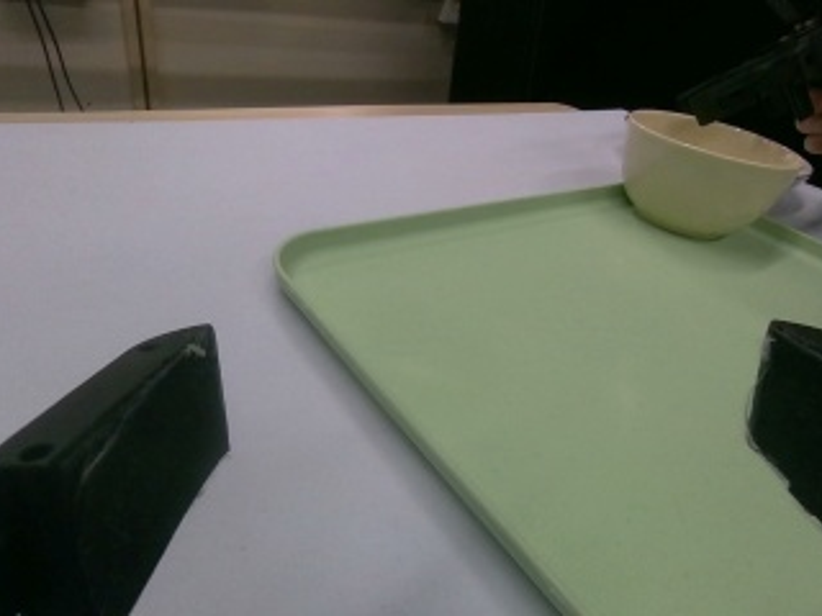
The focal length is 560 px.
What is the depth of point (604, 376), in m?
0.242
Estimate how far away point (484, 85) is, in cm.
128.2
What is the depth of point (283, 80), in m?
1.476
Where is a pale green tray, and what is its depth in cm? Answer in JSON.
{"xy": [543, 327], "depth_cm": 26.5}
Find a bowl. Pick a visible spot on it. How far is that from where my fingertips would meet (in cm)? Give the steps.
Where the fingertips would meet: at (482, 340), depth ~ 11.2 cm
Bowl: at (710, 173), depth ~ 34.4 cm
Ahead = object depth - fingertip depth = 34.4 - 11.2 = 23.2 cm
Right of the fingertips ~ 16.4 cm
Down from the fingertips ~ -9.0 cm
Total distance = sqrt(ahead**2 + right**2 + down**2) = sqrt(23.2**2 + 16.4**2 + (-9.0)**2) = 29.8 cm
